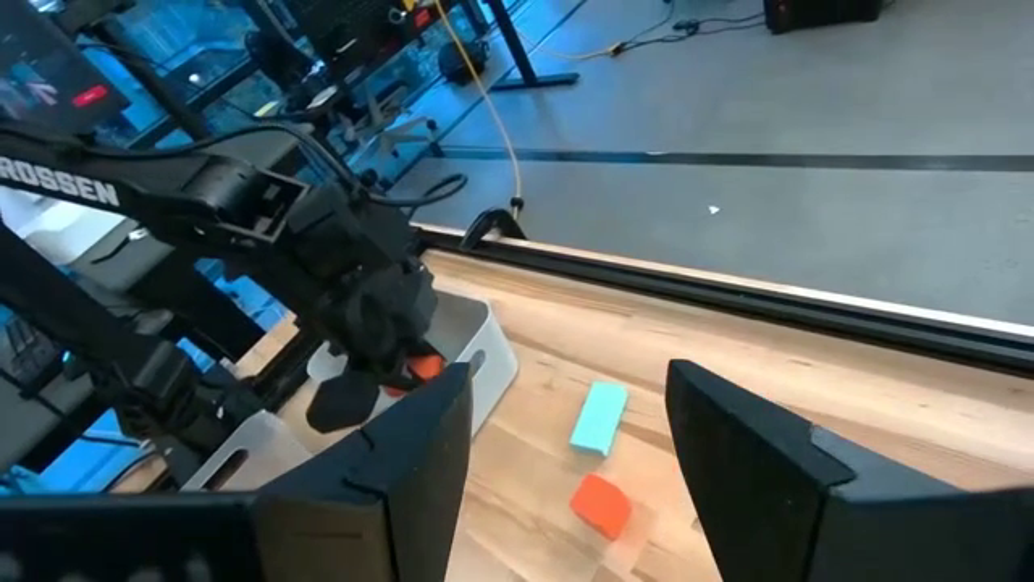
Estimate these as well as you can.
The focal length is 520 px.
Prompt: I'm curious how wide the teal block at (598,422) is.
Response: For the teal block at (598,422), the width is 1.3 inches.

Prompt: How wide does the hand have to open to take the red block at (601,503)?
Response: The red block at (601,503) measures 1.6 inches across.

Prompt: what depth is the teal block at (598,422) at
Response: The depth at the teal block at (598,422) is 17.2 inches.

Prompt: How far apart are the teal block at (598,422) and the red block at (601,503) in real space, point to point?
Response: Taking depth into account, the teal block at (598,422) and the red block at (601,503) are 3.1 inches apart.

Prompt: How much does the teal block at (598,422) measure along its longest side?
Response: The true length of the teal block at (598,422), not its pixel size, is 2.4 inches.

